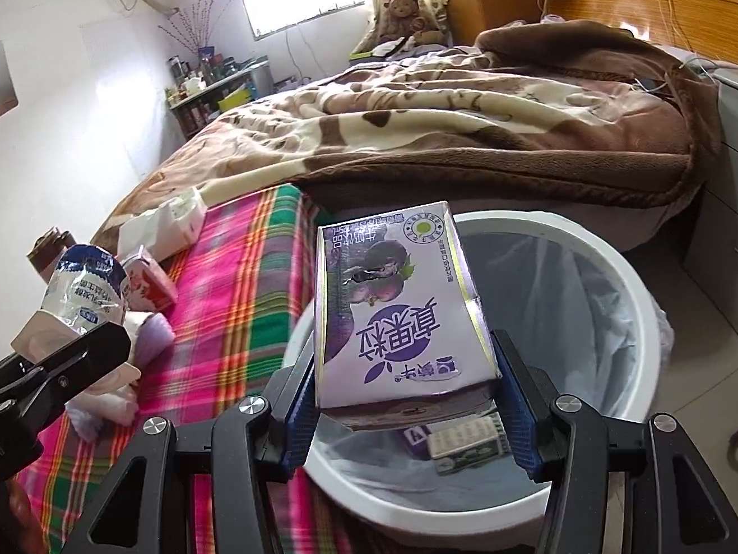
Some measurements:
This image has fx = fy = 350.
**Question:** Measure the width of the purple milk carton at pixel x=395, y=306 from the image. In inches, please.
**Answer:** 1.9

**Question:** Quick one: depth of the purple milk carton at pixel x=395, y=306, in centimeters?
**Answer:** 10.1

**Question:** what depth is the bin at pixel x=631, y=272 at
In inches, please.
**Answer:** 7.3

